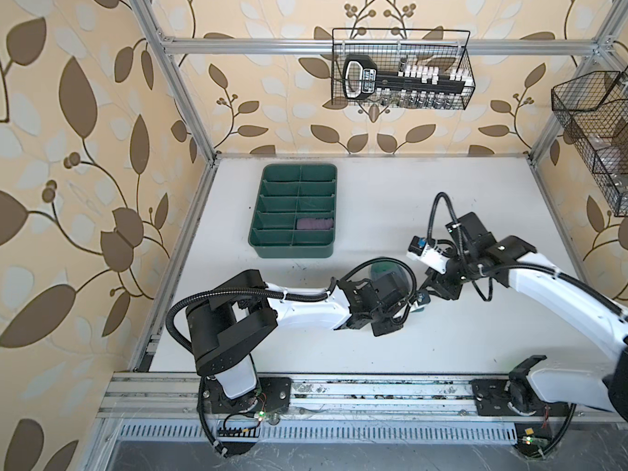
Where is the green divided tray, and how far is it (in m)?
(295, 191), 1.048 m
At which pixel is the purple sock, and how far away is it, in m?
(304, 223), 0.982 m
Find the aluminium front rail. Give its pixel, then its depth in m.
(127, 396), 0.766 m
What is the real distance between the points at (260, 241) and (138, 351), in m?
0.399
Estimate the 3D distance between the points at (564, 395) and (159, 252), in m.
1.005
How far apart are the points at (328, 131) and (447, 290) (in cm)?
68.2
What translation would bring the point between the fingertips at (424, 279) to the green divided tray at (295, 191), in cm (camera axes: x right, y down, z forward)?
-34.8, -21.3, 22.6
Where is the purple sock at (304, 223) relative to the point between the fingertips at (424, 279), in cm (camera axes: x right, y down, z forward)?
-31.0, -12.1, 16.1
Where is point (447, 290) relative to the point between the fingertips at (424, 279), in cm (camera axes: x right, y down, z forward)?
2.4, -0.7, -10.9
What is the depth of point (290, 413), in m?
0.733
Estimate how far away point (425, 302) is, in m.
0.743
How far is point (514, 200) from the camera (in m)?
1.110
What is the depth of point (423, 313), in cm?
85.6
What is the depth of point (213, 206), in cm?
111.0
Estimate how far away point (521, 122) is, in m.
1.149
